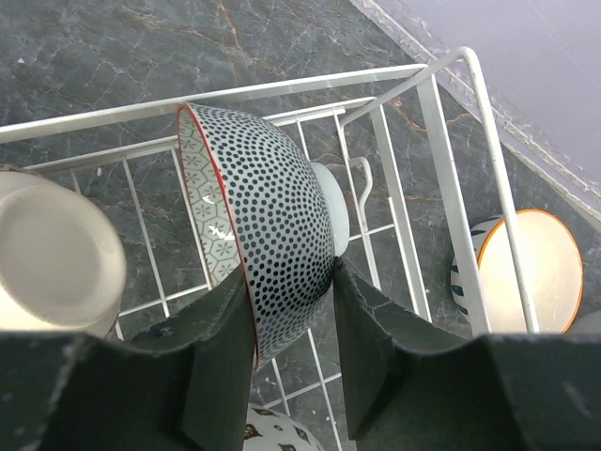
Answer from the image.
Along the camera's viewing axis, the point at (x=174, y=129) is 25.3 cm out.
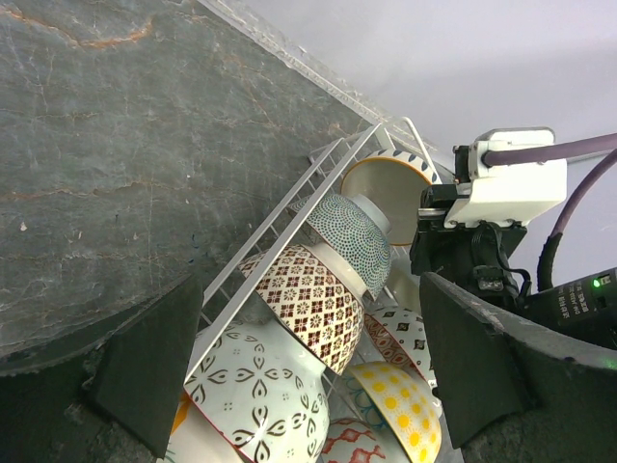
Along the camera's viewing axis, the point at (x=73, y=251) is 26.3 cm out.
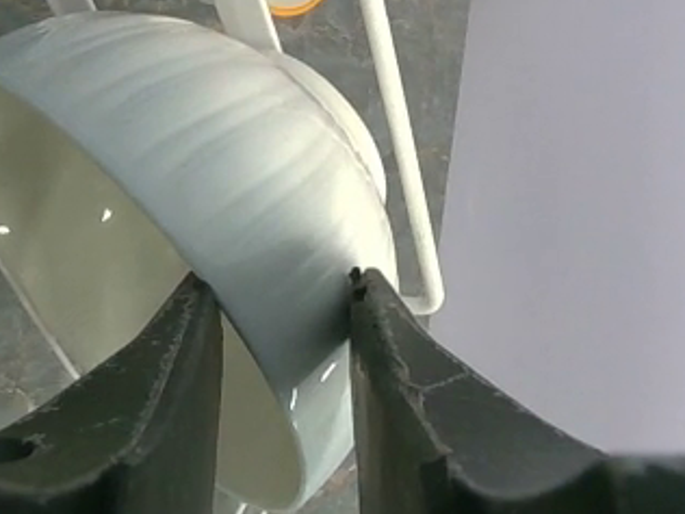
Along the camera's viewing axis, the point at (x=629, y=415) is 56.8 cm out.
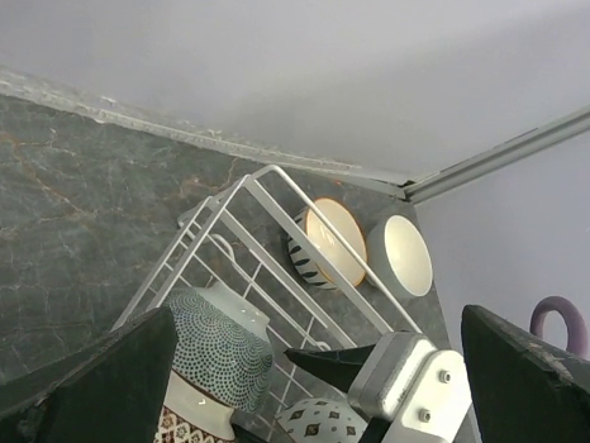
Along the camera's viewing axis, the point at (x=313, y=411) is 39.0 cm out.
